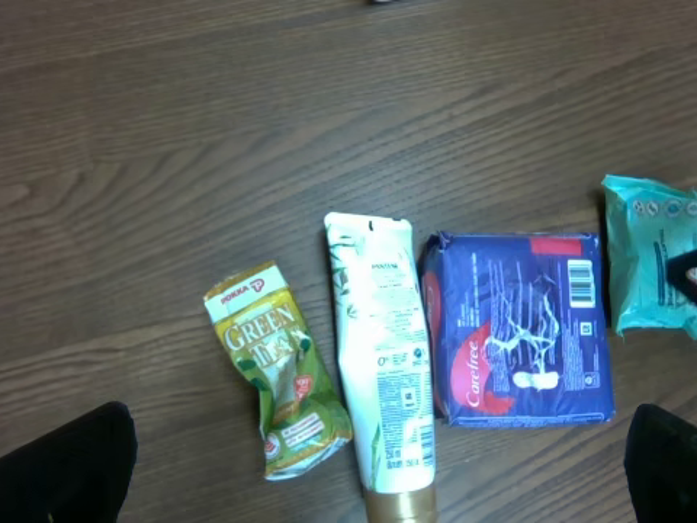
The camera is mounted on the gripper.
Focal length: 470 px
To crop this photo so the barcode at (x=580, y=266) is cut out but the green packet at (x=260, y=326) stays in, which side should be trimmed: right or left?
A) right
B) left
-> A
If sunlight bounced off a mirror at the purple pack at (x=511, y=284) and landed on the green packet at (x=260, y=326), which way in the frame would the reflected light travel, left or right?
A) right
B) left
-> B
Would turning the camera left reduce the error in centring the teal packet at (x=654, y=211)?
A) yes
B) no
-> B
Pushing a blind up over this picture from the bottom, which disappears first: the teal packet at (x=654, y=211) or the green packet at (x=260, y=326)?
A) the teal packet
B) the green packet
-> B
With the camera looking straight north, which compass direction, east or west, leads from the teal packet at (x=654, y=211) toward the white tube at (x=382, y=339)?
A) west
B) east
-> A
